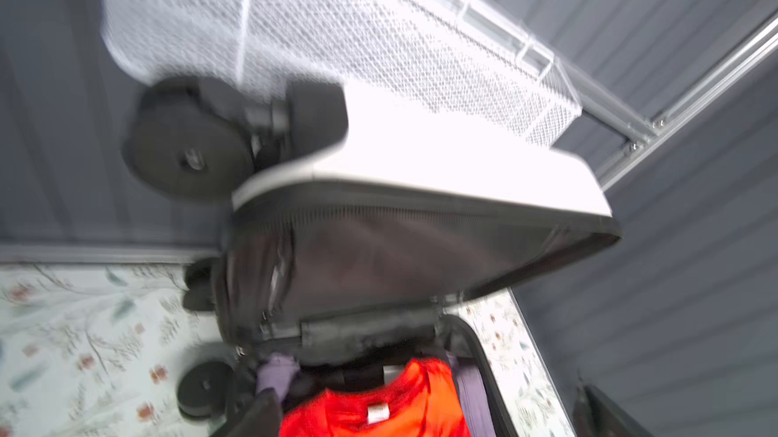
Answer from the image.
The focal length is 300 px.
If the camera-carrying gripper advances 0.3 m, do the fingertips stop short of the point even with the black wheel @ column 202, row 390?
no

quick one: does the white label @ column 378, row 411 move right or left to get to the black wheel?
left

